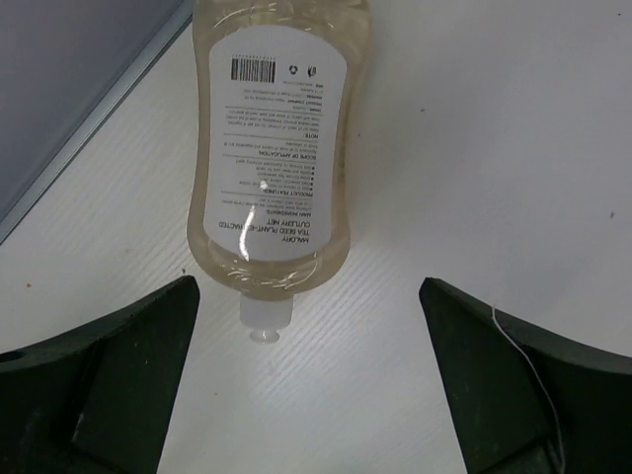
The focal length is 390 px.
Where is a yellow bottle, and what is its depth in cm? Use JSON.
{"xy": [281, 63], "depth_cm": 18.3}
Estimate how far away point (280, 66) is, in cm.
18.3
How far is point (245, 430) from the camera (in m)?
0.28
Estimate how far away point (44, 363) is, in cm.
7.1
